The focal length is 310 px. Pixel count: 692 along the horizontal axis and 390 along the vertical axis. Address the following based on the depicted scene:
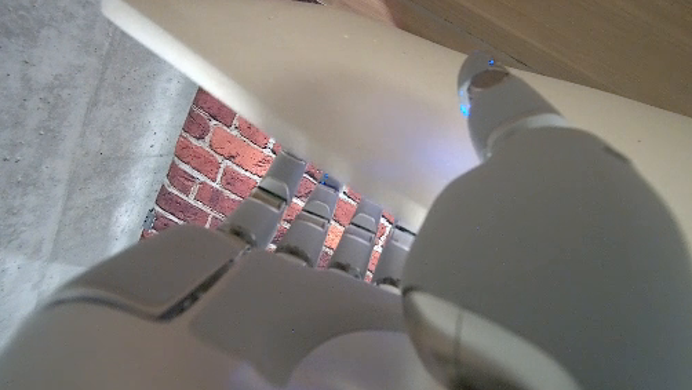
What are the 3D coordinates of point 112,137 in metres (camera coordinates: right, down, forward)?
(-0.509, -0.117, 0.712)

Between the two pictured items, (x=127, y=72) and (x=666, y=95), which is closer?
(x=666, y=95)

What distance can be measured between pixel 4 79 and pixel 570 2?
730mm

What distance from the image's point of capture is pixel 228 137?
77.4 cm

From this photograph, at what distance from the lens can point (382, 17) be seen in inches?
20.95

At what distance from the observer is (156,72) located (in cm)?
73.9

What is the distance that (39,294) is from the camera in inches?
28.71

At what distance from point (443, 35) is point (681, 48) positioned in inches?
11.07

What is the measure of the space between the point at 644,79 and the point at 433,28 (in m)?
0.266

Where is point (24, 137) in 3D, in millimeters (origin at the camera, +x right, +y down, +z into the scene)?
(-533, -89, 552)

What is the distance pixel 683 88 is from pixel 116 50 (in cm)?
85.2

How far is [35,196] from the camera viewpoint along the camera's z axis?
617mm

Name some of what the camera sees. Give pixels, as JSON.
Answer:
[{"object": "foam sheet", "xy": [375, 77]}]

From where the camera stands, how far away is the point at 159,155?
0.845 metres

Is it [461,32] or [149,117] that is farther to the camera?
[149,117]

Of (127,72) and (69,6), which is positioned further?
(127,72)

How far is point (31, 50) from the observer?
0.503m

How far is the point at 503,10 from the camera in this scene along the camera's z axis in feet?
1.029
